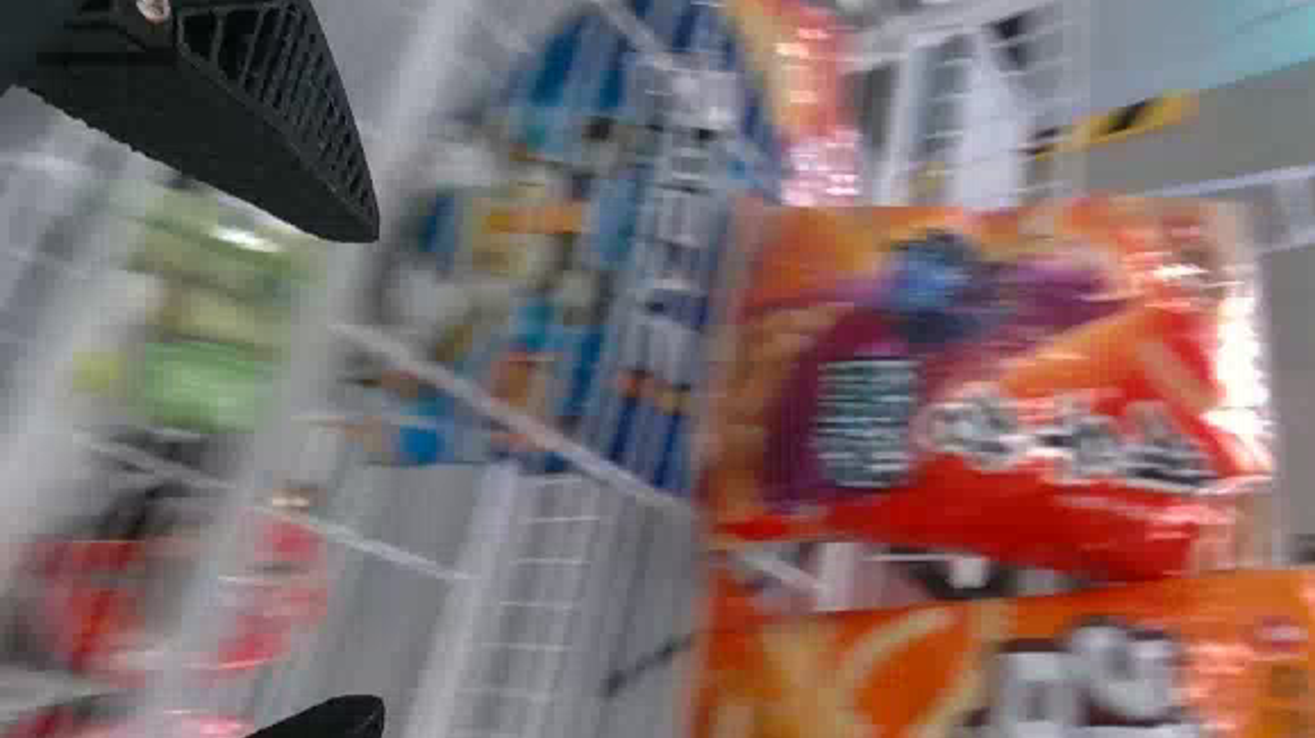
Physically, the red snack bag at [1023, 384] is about 20cm in length.
